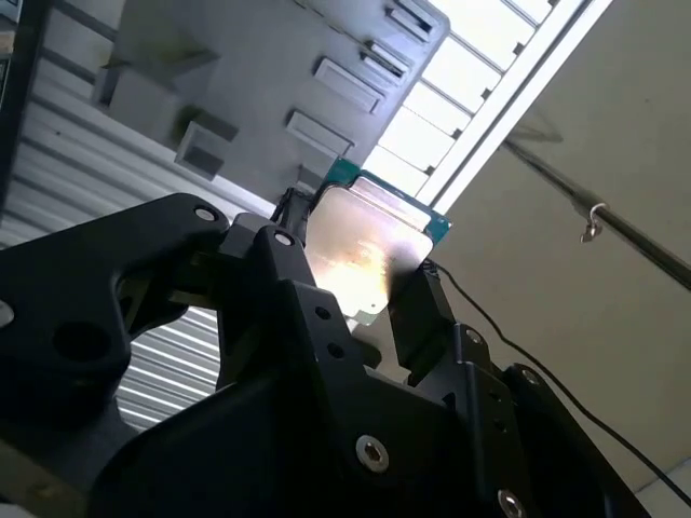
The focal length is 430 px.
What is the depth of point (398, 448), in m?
0.068
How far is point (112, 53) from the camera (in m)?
0.330
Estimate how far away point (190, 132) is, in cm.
32.4
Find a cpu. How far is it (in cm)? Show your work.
Location: (366, 241)
Endpoints: (308, 214), (406, 272)
Apparent span = sqrt((406 - 308)^2 + (272 - 214)^2) = 114 px
Real span ≈ 3.9 cm
Depth = focal length * real span / apparent span = 430 * 3.9 / 114 = 14.7 cm
